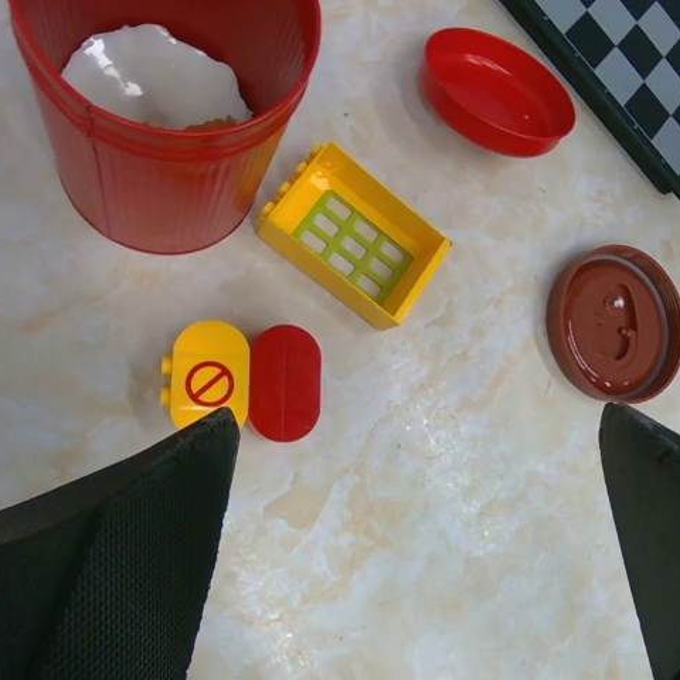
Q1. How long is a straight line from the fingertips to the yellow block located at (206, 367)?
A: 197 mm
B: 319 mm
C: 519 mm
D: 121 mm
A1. A

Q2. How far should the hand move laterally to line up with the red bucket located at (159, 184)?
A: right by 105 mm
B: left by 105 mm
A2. B

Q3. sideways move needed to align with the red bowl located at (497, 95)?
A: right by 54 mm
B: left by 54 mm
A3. A

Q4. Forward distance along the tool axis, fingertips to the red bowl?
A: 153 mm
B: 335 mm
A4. B

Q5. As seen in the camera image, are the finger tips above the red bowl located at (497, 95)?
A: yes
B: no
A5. B

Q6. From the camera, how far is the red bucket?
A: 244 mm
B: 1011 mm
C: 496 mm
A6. A

